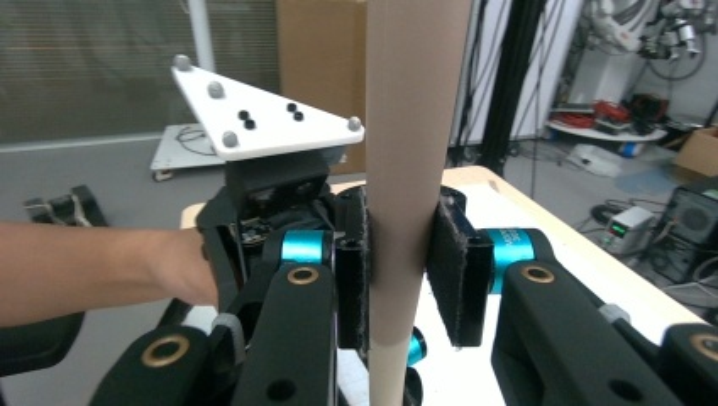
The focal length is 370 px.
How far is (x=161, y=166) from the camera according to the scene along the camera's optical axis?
2.15 meters

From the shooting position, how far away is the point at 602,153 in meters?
2.43

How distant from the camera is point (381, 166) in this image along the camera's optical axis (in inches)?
3.32

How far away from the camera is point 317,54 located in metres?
1.54

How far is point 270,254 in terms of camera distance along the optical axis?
8.7 centimetres

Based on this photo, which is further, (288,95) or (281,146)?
(288,95)

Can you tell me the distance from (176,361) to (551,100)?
2647 millimetres

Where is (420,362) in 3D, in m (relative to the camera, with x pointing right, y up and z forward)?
(0.060, -0.156, 0.357)

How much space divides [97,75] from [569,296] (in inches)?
118.51

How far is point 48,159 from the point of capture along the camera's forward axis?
2395 millimetres

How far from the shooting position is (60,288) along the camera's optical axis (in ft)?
1.01

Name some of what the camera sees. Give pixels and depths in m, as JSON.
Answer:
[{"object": "thick handle", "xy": [407, 170], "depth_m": 0.083}]

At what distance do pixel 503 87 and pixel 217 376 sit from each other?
4.748 ft

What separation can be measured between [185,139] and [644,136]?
3.11 meters

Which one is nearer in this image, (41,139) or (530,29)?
(530,29)

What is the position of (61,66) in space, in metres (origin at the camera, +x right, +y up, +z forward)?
(-1.861, 0.851, 2.290)

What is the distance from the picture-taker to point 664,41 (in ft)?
7.43

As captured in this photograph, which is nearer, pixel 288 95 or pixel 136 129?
pixel 288 95
